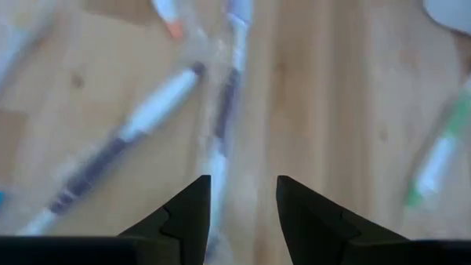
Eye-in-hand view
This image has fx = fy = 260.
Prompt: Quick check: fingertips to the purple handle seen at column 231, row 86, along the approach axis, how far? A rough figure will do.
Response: 8 centimetres.

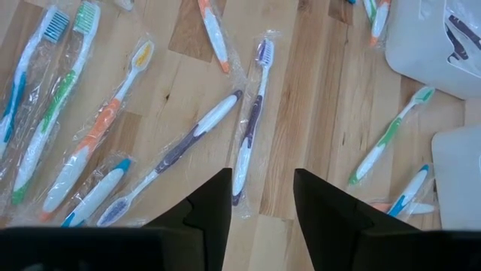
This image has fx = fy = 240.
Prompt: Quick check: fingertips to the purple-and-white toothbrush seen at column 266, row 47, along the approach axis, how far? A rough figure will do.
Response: 20 centimetres.

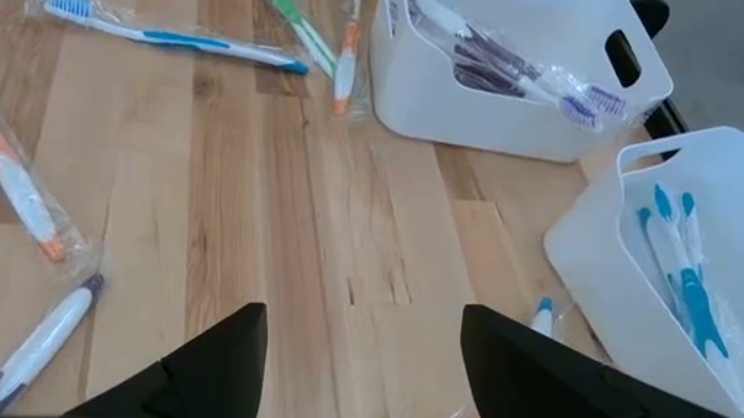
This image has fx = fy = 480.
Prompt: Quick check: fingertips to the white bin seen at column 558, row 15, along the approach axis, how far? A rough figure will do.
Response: 34 centimetres.

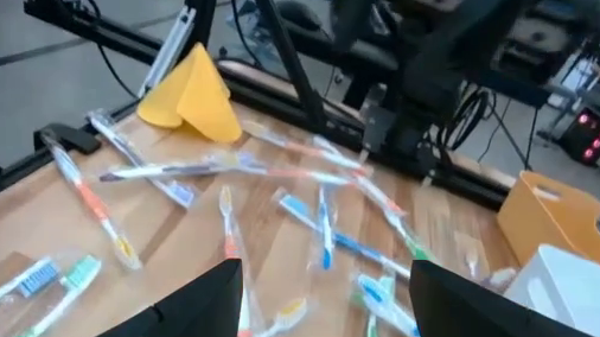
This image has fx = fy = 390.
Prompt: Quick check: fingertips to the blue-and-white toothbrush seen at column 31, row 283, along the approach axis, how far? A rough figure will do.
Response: 13 centimetres.

